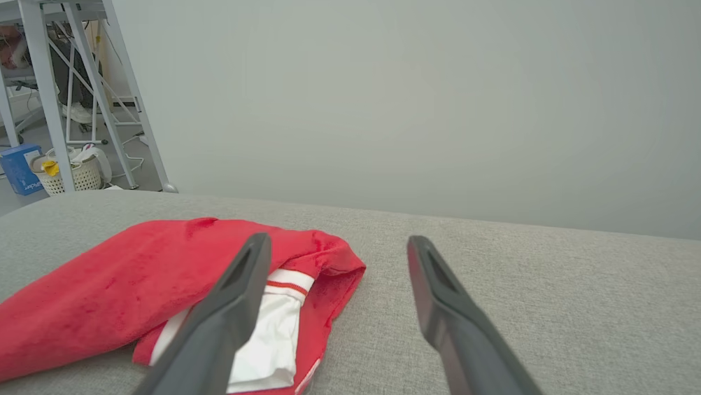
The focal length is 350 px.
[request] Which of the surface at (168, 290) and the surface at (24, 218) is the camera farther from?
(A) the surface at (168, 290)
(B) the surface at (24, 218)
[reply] (B) the surface at (24, 218)
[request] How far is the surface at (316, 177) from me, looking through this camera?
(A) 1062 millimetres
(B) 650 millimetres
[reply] (B) 650 millimetres
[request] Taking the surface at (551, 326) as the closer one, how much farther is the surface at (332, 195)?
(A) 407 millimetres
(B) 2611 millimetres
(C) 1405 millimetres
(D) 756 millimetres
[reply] (A) 407 millimetres
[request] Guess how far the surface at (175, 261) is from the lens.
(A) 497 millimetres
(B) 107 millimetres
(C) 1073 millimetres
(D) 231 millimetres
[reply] (D) 231 millimetres
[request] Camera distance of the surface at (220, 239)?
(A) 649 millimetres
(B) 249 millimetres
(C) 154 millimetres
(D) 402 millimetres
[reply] (B) 249 millimetres
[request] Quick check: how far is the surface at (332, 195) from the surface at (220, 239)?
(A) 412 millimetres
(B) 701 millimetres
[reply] (A) 412 millimetres
